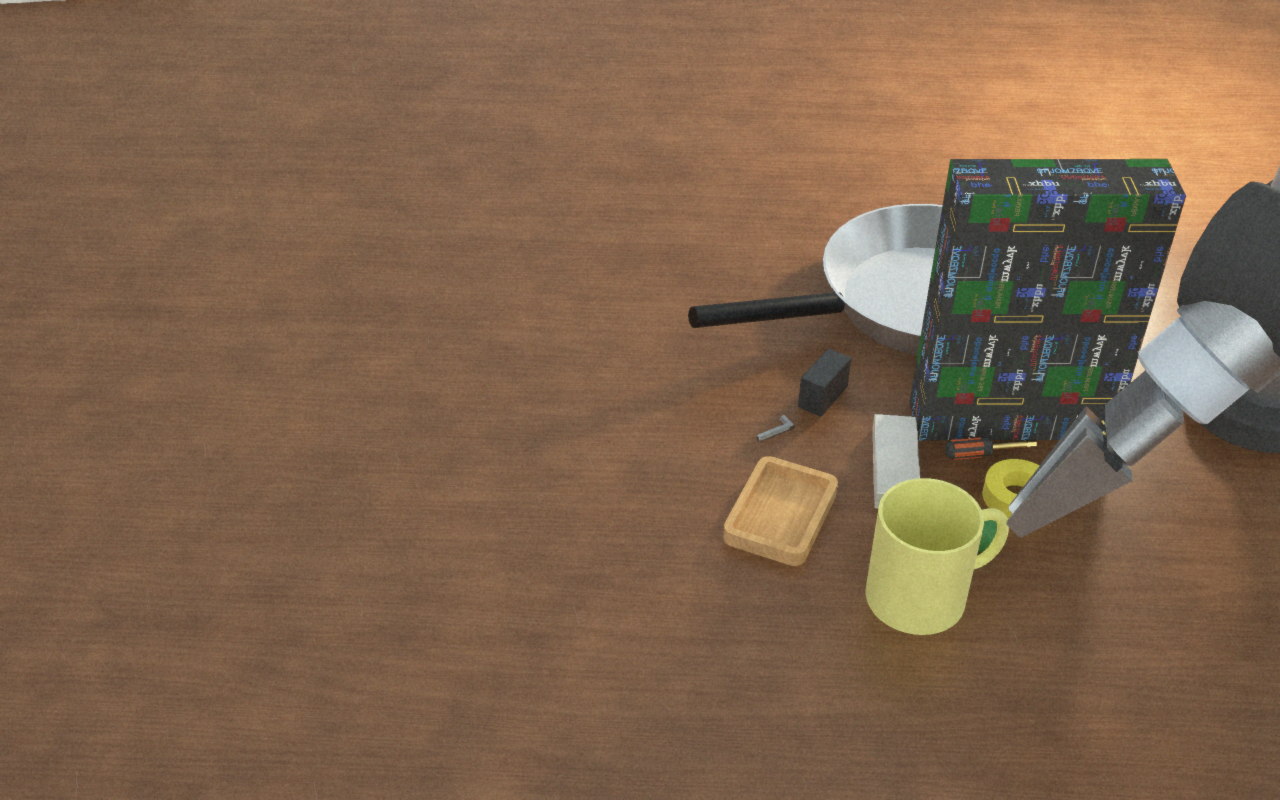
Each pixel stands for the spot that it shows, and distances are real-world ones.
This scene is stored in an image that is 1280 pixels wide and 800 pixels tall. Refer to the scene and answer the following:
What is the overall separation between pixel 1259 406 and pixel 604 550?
0.649 meters

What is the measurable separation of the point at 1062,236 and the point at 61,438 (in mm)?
957

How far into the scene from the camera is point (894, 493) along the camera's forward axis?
4.080 ft

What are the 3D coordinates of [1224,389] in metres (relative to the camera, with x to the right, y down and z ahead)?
(0.420, -0.008, 1.057)

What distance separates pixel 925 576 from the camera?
1.203 metres

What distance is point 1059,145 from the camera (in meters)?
1.834

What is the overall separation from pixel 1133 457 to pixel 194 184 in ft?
3.848

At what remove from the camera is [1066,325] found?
133.7 cm

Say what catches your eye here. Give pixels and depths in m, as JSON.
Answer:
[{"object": "tray", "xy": [780, 510], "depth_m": 1.357}, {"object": "box", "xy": [1039, 292], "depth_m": 1.312}]

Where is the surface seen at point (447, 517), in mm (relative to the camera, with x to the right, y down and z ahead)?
(-177, 108, 1353)

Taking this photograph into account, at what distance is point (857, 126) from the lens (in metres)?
1.866

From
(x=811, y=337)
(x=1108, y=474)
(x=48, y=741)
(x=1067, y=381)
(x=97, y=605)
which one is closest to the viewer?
(x=1108, y=474)

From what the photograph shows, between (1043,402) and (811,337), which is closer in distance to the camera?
(1043,402)

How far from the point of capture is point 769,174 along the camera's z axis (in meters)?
1.783

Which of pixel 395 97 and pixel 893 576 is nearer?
pixel 893 576

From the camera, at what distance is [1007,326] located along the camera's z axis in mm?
1338

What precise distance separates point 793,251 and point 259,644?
0.750 metres

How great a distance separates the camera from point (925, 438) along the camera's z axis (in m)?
1.430
